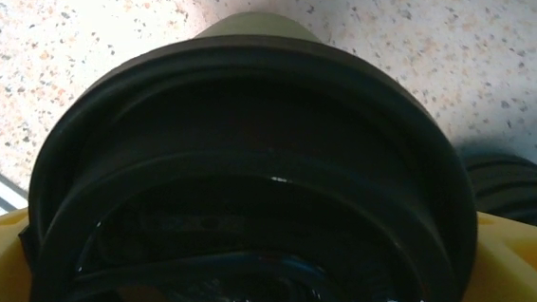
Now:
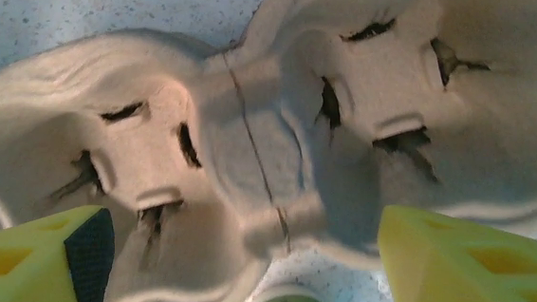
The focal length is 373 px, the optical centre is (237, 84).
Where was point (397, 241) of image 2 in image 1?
on the gripper
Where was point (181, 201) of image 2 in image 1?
out of view
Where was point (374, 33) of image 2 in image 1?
out of view
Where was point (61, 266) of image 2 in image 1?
on the gripper
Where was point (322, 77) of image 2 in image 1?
out of view
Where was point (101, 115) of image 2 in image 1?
out of view
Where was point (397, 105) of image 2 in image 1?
out of view
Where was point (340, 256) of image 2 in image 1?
out of view
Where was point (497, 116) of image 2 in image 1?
out of view
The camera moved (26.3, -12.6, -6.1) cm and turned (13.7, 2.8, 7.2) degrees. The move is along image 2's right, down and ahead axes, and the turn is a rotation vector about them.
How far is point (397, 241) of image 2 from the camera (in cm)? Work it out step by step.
In image 1: it moves with the camera, so can't triangulate
Depth by eye ~ 8.2 cm
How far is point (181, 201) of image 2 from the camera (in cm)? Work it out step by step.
In image 1: out of view, so can't triangulate
Depth by eye ~ 16.8 cm
